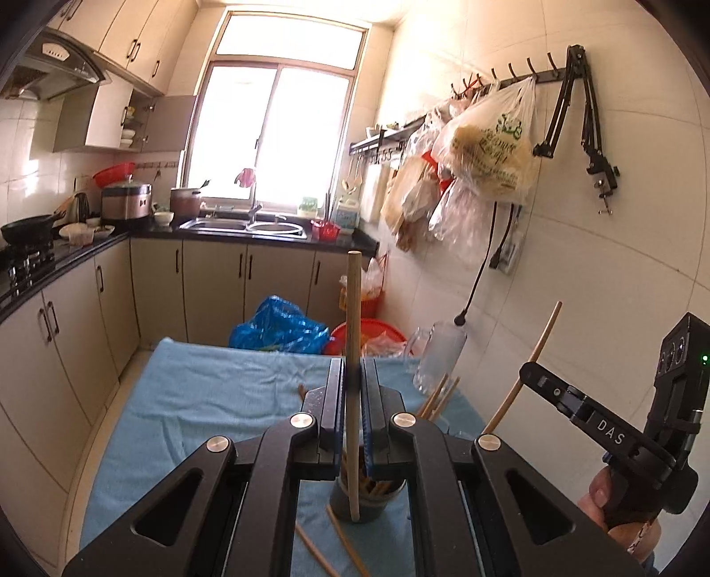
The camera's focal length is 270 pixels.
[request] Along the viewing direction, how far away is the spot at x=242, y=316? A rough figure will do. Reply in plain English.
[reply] I'd estimate 1.5 meters.
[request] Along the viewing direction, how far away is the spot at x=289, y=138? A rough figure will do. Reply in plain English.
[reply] I'd estimate 1.7 meters.
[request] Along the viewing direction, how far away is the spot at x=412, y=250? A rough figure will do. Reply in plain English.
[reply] I'd estimate 1.1 meters.
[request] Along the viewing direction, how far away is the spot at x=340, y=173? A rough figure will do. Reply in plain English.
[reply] I'd estimate 1.8 meters.
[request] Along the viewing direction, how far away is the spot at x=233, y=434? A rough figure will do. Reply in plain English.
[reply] I'd estimate 0.4 meters.
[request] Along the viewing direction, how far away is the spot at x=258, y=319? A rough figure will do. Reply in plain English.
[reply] I'd estimate 1.0 meters.
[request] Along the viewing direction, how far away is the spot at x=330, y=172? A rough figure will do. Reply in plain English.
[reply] Maybe 1.9 meters.
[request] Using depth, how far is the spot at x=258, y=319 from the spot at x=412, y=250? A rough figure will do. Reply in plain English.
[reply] Around 0.7 meters, point to point.
